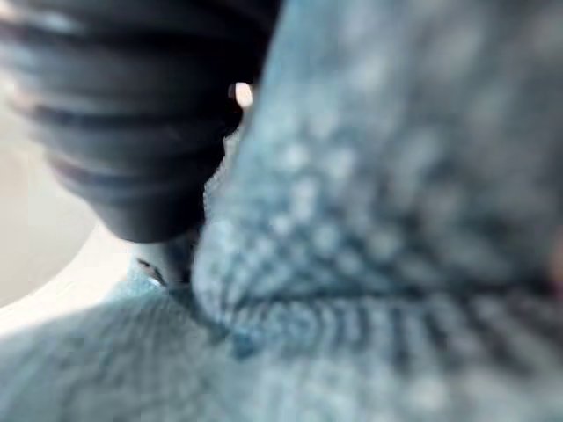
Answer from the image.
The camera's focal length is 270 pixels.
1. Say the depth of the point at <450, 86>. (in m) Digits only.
0.070
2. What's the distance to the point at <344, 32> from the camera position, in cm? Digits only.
7.5
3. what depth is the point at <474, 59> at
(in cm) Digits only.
6.7
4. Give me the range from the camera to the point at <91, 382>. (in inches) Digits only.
2.1
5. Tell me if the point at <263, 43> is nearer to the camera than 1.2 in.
no
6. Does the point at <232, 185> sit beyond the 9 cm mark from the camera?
no
